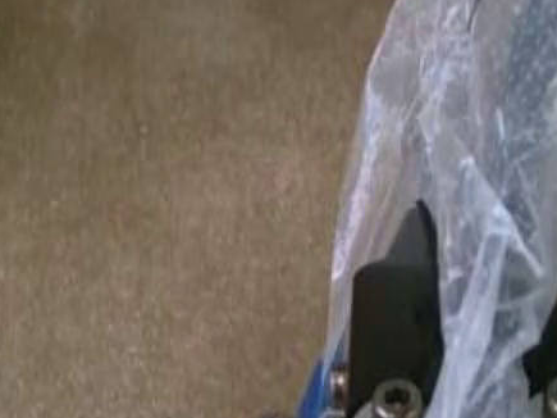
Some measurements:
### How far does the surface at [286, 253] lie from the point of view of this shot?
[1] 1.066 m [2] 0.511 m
[2] 0.511 m

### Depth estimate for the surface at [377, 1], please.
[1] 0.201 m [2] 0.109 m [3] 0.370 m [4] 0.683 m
[4] 0.683 m

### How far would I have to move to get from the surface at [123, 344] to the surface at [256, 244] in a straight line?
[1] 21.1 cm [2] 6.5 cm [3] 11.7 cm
[3] 11.7 cm

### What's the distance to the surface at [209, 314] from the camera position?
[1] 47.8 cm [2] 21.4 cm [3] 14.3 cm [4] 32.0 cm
[1] 47.8 cm

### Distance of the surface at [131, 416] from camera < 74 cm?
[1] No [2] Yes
[2] Yes

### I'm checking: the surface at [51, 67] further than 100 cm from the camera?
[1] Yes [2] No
[2] No

